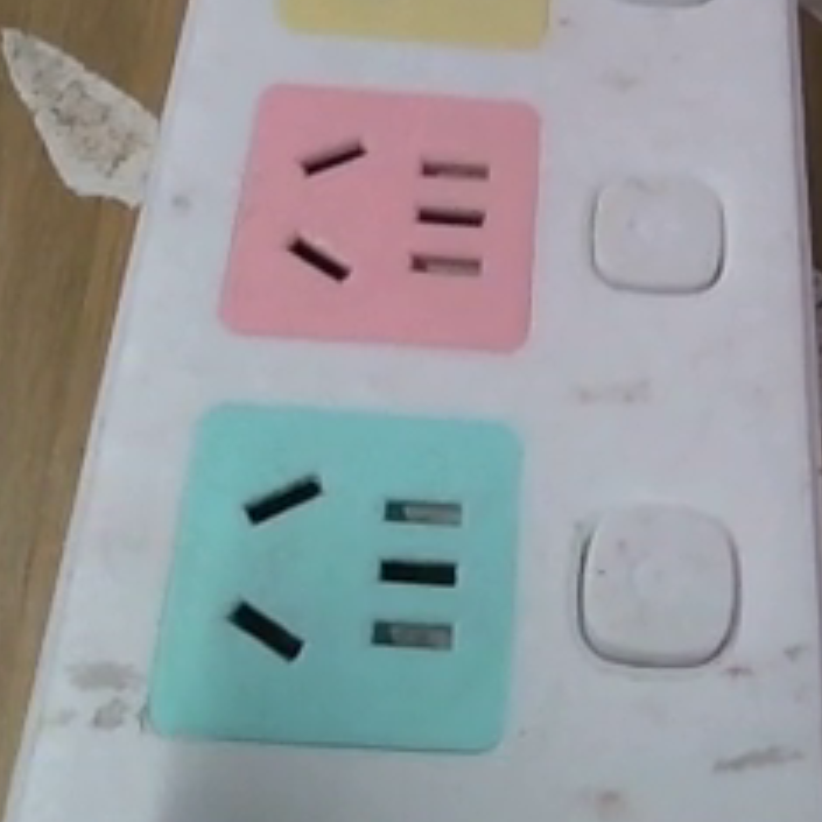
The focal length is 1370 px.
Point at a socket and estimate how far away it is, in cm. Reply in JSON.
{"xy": [337, 610], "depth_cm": 13.4}
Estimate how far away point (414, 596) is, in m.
0.14
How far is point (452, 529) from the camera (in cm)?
13.9
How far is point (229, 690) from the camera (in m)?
0.13
